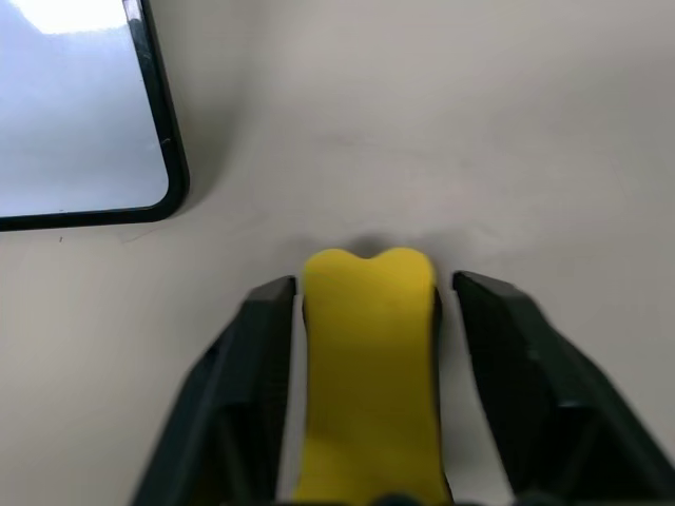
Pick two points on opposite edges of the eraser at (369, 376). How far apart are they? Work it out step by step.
Actual size ≈ 2.9 cm
Edge pixels: (308, 376), (438, 376)
Size in the image = 438 - 308 = 130 px
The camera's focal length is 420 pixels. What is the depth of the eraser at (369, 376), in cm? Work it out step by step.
Distance from the camera = focal length · actual size / size in the image = 420 · 2.9 / 130 = 9.4 cm
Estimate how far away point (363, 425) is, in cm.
8.9
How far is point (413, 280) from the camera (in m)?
0.096
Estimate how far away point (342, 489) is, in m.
0.085
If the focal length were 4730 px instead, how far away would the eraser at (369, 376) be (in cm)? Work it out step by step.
Distance from the camera = focal length · actual size / size in the image = 4730 · 2.9 / 130 = 105.5 cm
